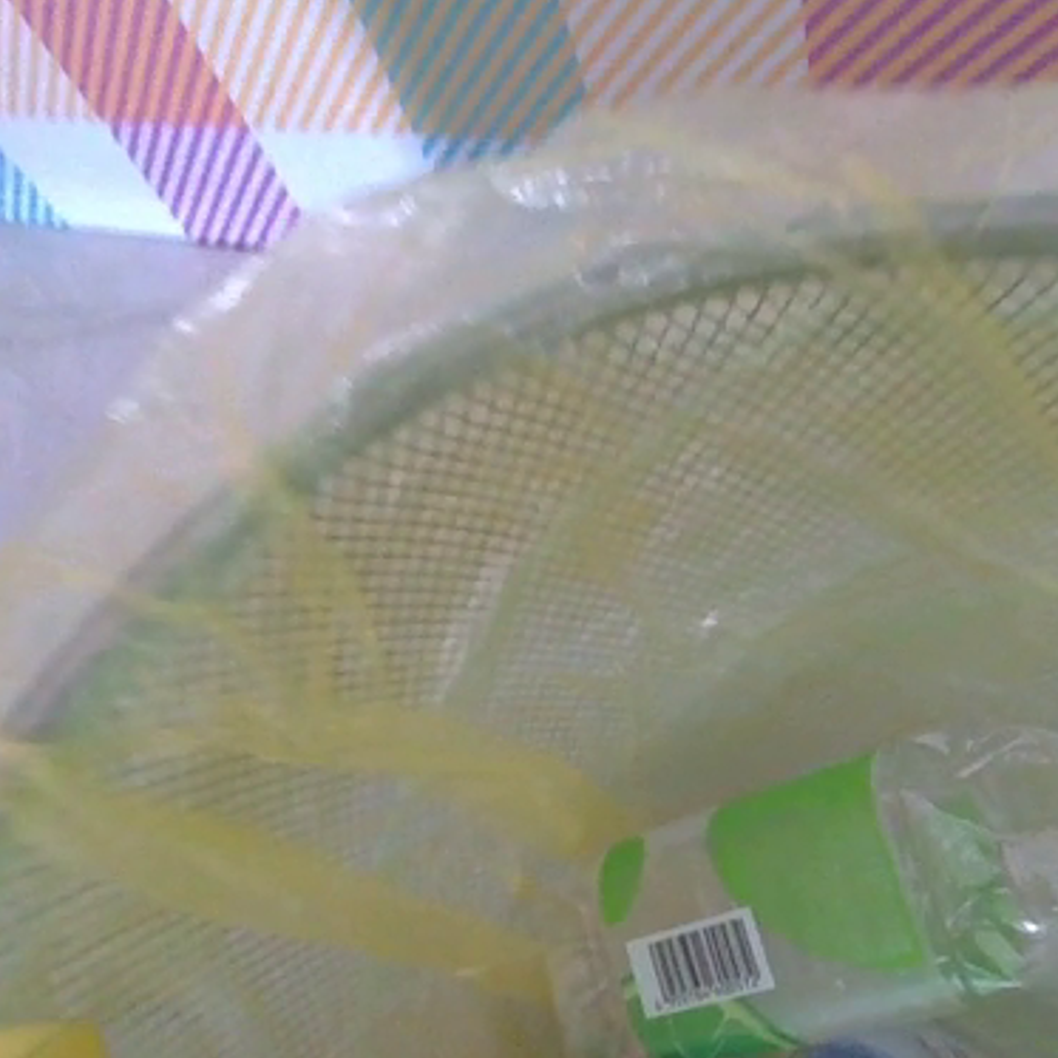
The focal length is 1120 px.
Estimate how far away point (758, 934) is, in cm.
23.8
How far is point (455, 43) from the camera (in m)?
0.422
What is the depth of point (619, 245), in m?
0.148
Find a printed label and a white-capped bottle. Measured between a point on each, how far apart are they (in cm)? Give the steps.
Printed label: at (699, 962), depth ~ 24.4 cm
White-capped bottle: at (931, 875), depth ~ 23.0 cm
Offset in the image plane ~ 5.2 cm
Depth offset = 24.4 - 23.0 = 1.4 cm
Total distance = sqrt(offset in the image plane**2 + depth offset**2) = sqrt(5.2**2 + 1.4**2) = 5.4 cm
